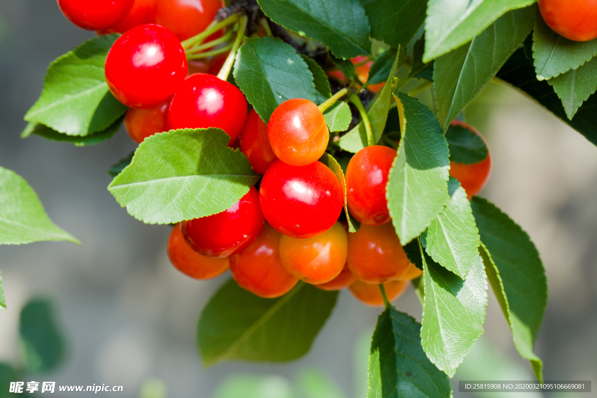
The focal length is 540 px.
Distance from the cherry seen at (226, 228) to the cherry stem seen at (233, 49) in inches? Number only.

1.8

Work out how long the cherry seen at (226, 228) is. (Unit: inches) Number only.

0.7

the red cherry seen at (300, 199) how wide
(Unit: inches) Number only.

0.7

